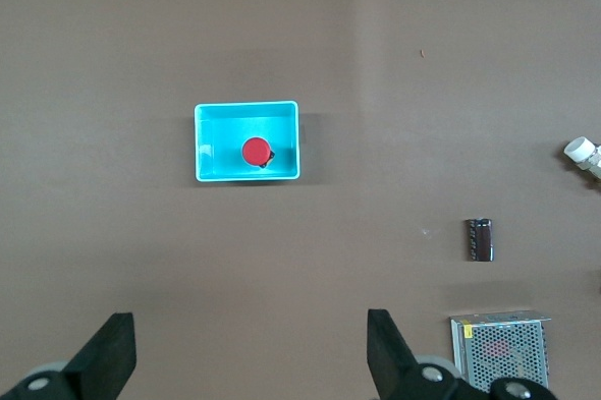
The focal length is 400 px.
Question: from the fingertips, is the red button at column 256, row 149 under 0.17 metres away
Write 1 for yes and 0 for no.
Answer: 0

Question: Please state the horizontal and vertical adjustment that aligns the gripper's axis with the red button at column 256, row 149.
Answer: 0.020 metres left and 0.059 metres up

